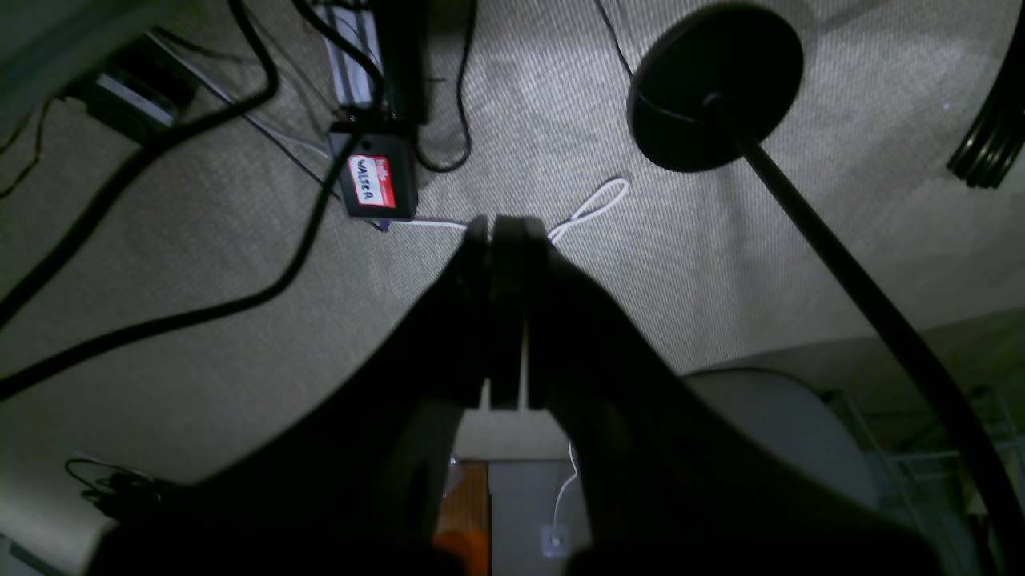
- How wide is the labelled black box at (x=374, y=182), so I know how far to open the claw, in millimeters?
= 98
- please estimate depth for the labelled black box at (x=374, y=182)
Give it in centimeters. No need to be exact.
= 59
